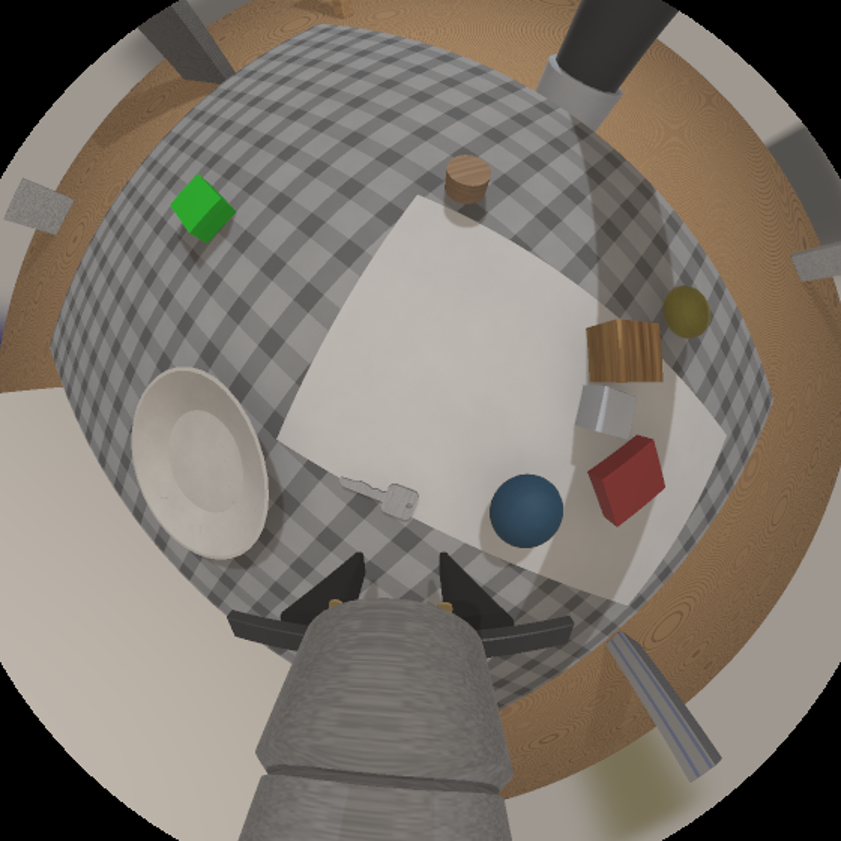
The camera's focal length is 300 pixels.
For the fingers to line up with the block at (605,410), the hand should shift 12.5 centimeters right.
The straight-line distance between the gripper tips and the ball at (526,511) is 7.4 centimeters.
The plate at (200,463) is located 18.0 centimeters from the end effector's fingertips.
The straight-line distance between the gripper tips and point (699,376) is 28.8 centimeters.
